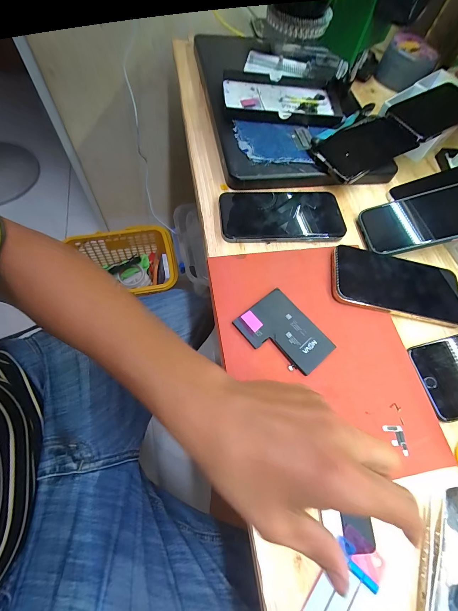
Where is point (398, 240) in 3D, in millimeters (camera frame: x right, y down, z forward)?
(206, -79, 331)

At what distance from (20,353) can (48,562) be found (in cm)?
26.3

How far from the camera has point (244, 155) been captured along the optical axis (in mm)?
362

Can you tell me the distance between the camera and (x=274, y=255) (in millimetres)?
325

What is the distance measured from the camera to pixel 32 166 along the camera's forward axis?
111.4cm

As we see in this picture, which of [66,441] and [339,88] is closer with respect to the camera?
[66,441]

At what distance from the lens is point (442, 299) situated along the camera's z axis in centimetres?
30.9

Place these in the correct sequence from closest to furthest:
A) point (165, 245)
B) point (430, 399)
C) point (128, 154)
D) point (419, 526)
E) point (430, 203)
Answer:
point (419, 526) < point (430, 399) < point (430, 203) < point (128, 154) < point (165, 245)

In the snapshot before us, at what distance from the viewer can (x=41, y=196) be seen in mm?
1212

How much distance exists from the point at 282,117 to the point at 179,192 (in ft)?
3.73

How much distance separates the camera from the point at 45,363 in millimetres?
404

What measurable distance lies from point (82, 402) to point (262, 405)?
0.34 m

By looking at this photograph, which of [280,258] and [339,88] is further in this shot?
[339,88]

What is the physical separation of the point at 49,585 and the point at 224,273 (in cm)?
39.6

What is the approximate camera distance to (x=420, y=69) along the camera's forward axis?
0.46m

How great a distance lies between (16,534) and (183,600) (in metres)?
0.20

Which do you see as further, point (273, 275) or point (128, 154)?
point (128, 154)

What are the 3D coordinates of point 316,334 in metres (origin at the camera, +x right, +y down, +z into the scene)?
(0.092, 0.030, 0.285)

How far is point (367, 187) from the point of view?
0.40 meters

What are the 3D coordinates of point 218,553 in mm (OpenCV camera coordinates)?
(-15, 344, 378)

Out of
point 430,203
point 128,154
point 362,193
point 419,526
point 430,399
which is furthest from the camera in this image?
point 128,154

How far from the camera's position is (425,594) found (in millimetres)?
209

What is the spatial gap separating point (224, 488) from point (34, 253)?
0.752 ft
